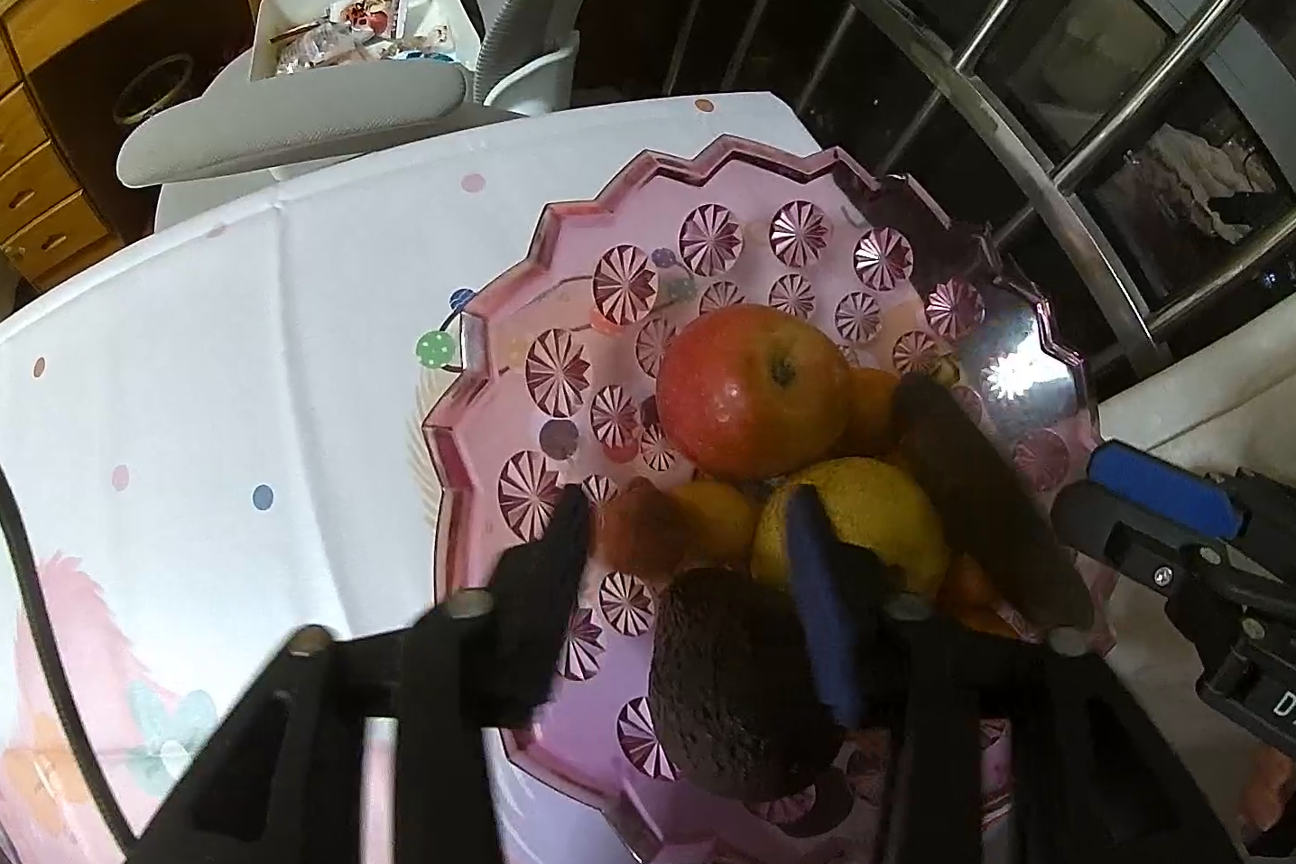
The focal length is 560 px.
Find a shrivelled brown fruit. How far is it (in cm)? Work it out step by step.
Position in the image: (641, 529)
Opposite edges: (616, 570), (668, 495)
Size in the image = sqrt((668 - 616)^2 + (570 - 495)^2) = 91 px
Physical size ≈ 3.1 cm
Distance from the camera = focal length * physical size / size in the image = 560 * 3.1 / 91 = 19.1 cm
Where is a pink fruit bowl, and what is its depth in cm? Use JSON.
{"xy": [566, 338], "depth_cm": 18.3}
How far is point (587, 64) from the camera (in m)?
0.715
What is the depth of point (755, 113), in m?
0.339
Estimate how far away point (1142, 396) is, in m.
0.191
